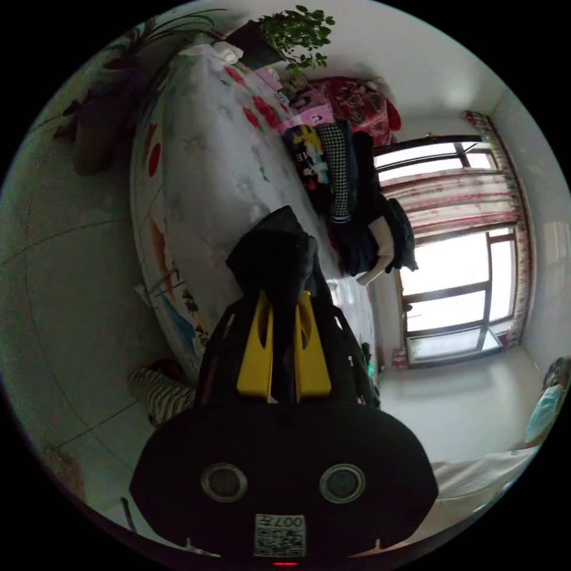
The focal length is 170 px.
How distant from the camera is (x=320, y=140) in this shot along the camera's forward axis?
0.517 metres

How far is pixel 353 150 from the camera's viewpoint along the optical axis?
19.81 inches

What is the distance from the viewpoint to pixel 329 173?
1.992 ft

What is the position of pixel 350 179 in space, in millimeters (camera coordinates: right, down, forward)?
(270, -474, 599)

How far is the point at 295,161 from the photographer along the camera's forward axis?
0.586 meters

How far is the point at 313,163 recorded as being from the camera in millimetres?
566

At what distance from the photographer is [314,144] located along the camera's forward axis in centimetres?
52.2

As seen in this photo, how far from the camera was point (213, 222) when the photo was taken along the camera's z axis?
26.9 cm

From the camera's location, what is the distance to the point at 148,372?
0.607 m

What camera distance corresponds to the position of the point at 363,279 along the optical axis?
89.2 cm

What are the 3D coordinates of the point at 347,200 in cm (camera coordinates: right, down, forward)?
(27.7, -41.3, 67.6)

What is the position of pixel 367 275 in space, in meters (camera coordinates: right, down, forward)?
(0.446, -0.078, 0.861)
